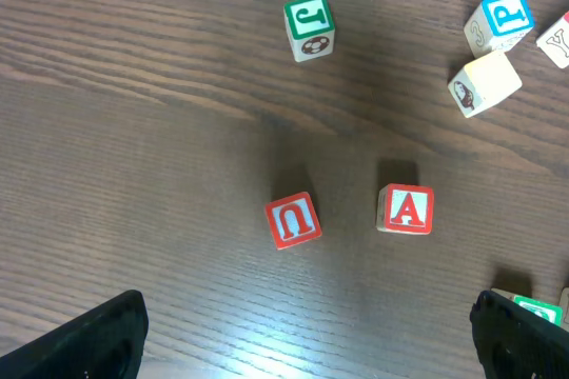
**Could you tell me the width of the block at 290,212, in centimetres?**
Approx. 3.1 centimetres.

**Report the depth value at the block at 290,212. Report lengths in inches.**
Approx. 8.6 inches.

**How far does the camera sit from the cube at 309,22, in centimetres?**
Approx. 23.6 centimetres.

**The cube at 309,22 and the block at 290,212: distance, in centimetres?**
Approx. 13.2 centimetres.

